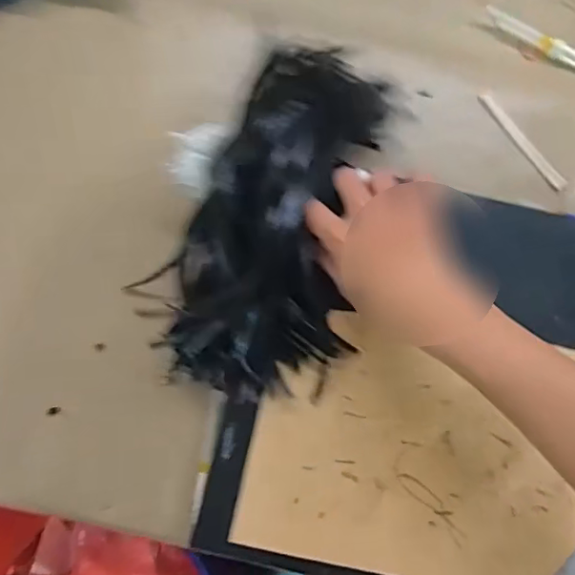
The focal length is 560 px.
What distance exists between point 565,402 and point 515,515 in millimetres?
182

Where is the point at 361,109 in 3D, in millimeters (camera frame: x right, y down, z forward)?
(62, -146, 444)

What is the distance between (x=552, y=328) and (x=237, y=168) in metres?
0.268

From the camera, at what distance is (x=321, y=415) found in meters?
0.423

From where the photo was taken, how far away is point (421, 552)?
0.412 meters

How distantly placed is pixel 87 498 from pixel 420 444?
259mm

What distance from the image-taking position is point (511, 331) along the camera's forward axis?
0.999ft

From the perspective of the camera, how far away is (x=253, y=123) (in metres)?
0.421

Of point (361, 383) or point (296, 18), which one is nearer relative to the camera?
point (361, 383)

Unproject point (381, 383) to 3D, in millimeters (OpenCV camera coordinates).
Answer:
(72, 70, 421)

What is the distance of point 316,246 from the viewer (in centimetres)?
38.7

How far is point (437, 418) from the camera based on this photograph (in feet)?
1.366

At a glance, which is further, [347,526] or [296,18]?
[296,18]

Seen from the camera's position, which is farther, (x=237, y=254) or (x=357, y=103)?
(x=357, y=103)

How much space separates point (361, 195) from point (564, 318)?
190 millimetres

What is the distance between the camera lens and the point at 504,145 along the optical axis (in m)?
0.450

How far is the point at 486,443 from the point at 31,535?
0.543m

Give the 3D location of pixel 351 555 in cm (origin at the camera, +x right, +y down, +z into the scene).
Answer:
(4.8, 18.8, 41.7)

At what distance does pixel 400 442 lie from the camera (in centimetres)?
41.8

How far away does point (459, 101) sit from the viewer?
1.478 ft

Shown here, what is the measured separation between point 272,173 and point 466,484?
0.266m
